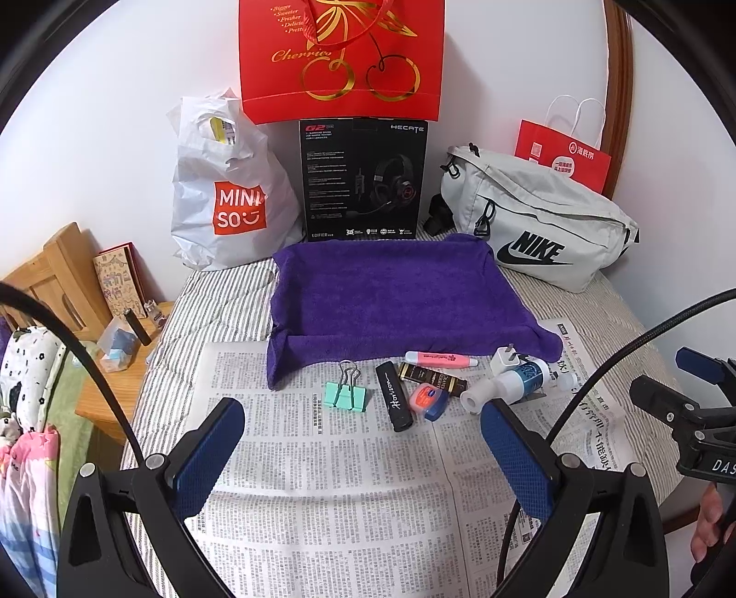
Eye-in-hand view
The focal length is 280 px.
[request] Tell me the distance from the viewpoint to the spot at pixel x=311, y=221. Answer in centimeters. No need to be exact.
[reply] 49 centimeters
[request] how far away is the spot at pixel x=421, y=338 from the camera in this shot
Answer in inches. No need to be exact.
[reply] 12 inches
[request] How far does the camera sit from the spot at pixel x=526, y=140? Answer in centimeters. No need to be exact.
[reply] 44 centimeters
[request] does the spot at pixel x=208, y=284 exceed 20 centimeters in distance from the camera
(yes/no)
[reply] yes
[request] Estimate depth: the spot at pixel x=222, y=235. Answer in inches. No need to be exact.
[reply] 16 inches
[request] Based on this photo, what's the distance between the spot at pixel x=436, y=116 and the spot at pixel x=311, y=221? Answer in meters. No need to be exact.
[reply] 0.29 meters
